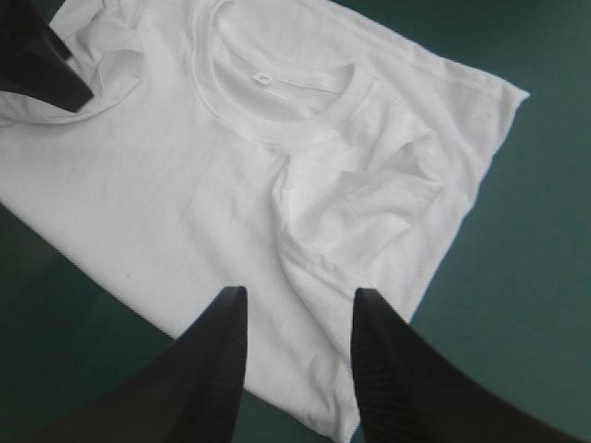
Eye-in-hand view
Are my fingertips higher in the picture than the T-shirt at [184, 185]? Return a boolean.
False.
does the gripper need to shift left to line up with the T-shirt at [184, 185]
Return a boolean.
True
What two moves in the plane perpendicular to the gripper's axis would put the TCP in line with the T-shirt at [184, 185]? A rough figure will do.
10 cm to the left, 6 cm down.
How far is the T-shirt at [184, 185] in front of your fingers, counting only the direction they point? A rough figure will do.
27 cm.
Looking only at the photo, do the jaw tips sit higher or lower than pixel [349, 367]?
Higher.
